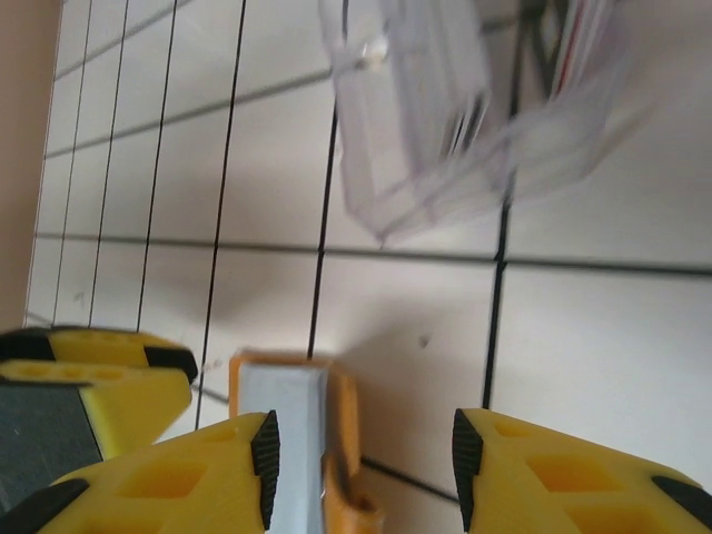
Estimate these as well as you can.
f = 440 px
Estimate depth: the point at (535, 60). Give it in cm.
That's 17 centimetres.
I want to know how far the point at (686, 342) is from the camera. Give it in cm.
14 centimetres, roughly.
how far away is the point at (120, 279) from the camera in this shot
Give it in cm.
The point at (120, 279) sits about 39 centimetres away.
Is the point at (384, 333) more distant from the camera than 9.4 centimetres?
yep
